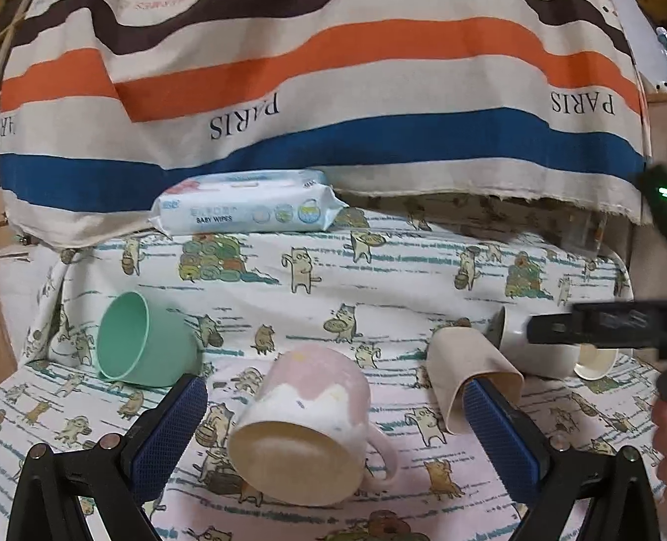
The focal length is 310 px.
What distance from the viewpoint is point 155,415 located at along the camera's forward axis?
73mm

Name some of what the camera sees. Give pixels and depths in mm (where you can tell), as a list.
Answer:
- pink mug (305, 423): 140 mm
- striped hanging cloth (335, 82): 337 mm
- green cup (142, 339)

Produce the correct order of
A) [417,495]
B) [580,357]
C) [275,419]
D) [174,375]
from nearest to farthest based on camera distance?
[275,419] < [417,495] < [174,375] < [580,357]

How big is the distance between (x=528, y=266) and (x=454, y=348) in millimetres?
195

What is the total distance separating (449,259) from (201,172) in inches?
13.86

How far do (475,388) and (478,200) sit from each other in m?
0.489

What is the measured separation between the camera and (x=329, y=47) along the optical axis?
0.320 m

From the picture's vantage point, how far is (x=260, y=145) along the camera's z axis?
0.386 meters

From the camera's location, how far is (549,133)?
320 millimetres

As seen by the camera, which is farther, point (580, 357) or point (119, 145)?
point (580, 357)

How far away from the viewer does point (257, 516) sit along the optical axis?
0.473 ft

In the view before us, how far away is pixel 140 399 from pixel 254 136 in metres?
0.353

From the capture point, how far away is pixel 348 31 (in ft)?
1.011

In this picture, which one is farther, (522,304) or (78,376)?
(522,304)

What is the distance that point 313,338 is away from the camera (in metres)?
0.350

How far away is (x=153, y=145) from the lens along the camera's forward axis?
33.6 cm

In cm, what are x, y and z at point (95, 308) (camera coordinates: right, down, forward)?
(-31.1, 4.4, 30.6)

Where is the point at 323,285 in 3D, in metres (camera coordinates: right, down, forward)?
(-0.011, 0.016, 0.334)
